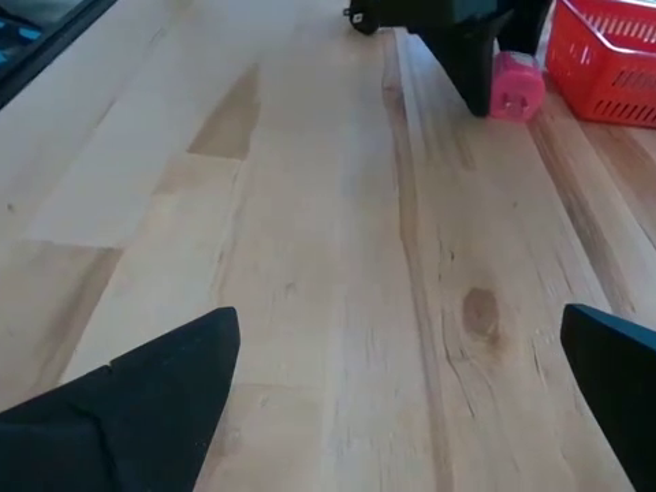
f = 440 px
[INFO] distance camera to point (x=89, y=263): 19 centimeters
[INFO] point (x=146, y=470) distance from lens: 7 centimeters
[INFO] point (x=402, y=151) depth estimate: 27 centimeters
[INFO] measured depth of point (x=612, y=216): 24 centimeters
[INFO] lens-to-point (x=304, y=459) distance: 14 centimeters
[INFO] estimated depth of point (x=248, y=345): 17 centimeters
[INFO] range to point (x=443, y=383): 16 centimeters
